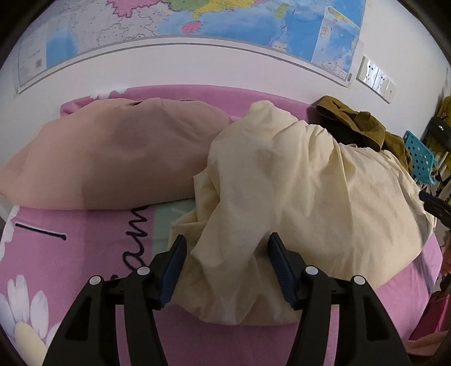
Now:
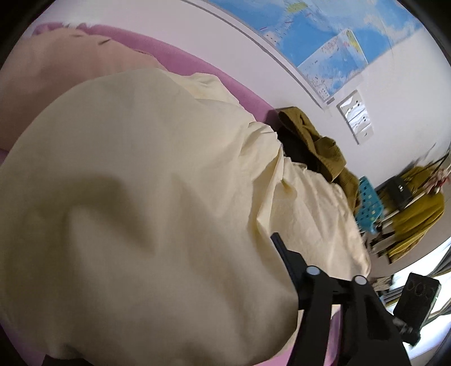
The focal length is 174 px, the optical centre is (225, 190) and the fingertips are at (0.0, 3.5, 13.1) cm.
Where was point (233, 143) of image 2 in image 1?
[302, 156]
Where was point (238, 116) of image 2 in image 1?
[298, 132]
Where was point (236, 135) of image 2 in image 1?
[302, 148]
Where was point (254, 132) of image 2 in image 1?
[311, 136]
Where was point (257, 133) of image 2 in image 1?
[313, 136]
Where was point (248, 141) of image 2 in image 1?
[310, 146]
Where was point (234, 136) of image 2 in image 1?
[301, 150]
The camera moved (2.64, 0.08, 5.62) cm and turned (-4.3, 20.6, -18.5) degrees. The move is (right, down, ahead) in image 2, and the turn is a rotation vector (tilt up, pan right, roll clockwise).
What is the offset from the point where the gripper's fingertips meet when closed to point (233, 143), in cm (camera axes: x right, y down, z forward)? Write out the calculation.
Match in image 1: (302, 156)
Lens distortion: too large to triangulate
Depth ≈ 13.7 cm
Right of the camera = (x − centre x) × depth / focal length = (233 − 225) × 13.7 / 174 = 0.6 cm
Down from the camera = (y − centre y) × depth / focal length = (143 − 190) × 13.7 / 174 = -3.7 cm
From the fingertips = (right, down, depth) − fingertips = (0.6, -3.7, 13.7) − (0.0, 3.5, 13.1) = (0.6, -7.2, 0.6) cm
Would closing now pinch that exact spot? no
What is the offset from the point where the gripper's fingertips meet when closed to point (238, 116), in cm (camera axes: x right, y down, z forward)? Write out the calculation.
Match in image 1: (298, 132)
Lens distortion: noticeable, but triangulation still works here
Corrected for the turn = (298, 132) rotated by (4.3, -20.6, 18.5) degrees = (249, 138)
Disparity in y = 138 − 116 = 22 px
Pixels from centre = 138 − 190 = -52 px
Depth = (focal length × move down − pixels from centre × move ahead) / disparity = (174 × 0.08 − (-52) × 5.62) / 22 = (13.92 − (-292.24)) / 22 = 306.16 / 22 = 13.9 cm
Right of the camera ≈ 1.0 cm
Down from the camera ≈ -6.3 cm
From the fingertips = (right, down, depth) − fingertips = (1.0, -6.3, 13.9) − (0.0, 3.5, 13.1) = (1.0, -9.8, 0.8) cm
Would closing now pinch that exact spot? no
